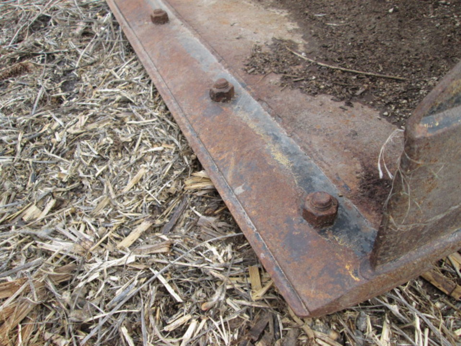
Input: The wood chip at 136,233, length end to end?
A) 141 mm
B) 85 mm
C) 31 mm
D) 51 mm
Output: D) 51 mm
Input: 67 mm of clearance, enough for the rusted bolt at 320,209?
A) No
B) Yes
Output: B) Yes
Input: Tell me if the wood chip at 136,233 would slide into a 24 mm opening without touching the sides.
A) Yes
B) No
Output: A) Yes
